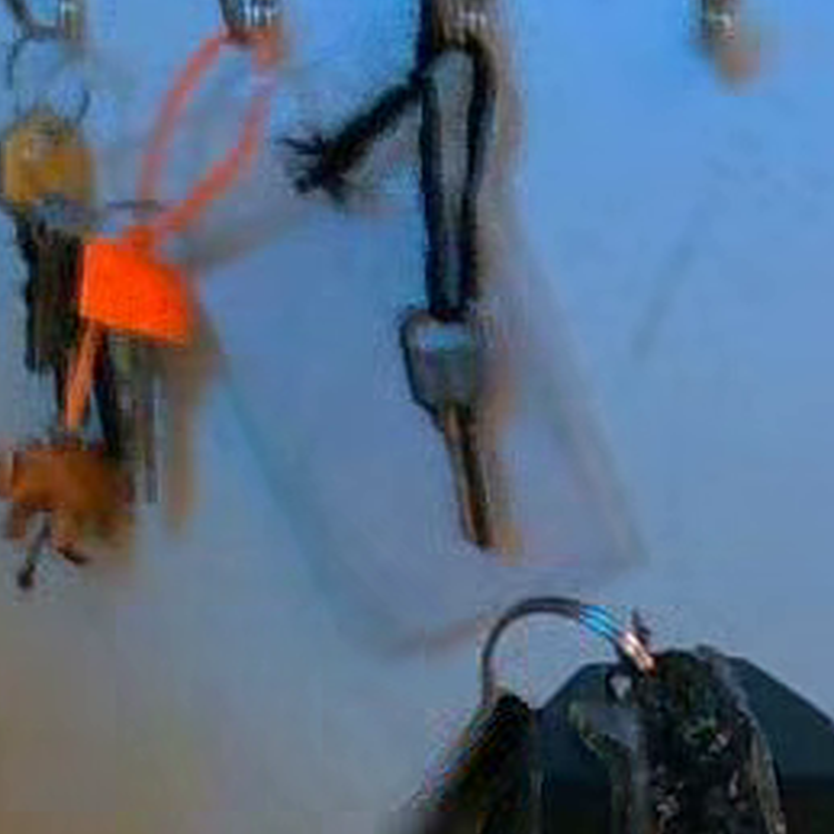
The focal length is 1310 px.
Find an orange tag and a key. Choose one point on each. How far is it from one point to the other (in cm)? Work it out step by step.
Orange tag: pixel (130, 294), depth ≈ 22.6 cm
Key: pixel (445, 352), depth ≈ 23.5 cm
Difference across the image ≈ 5.5 cm
Depth difference = 23.5 - 22.6 = 0.9 cm
Distance = sqrt(difference across the image^2 + depth difference^2) = sqrt(5.5^2 + 0.9^2) = 5.6 cm
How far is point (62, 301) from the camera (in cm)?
23.8
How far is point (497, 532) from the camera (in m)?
0.249
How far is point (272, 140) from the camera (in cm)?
23.6
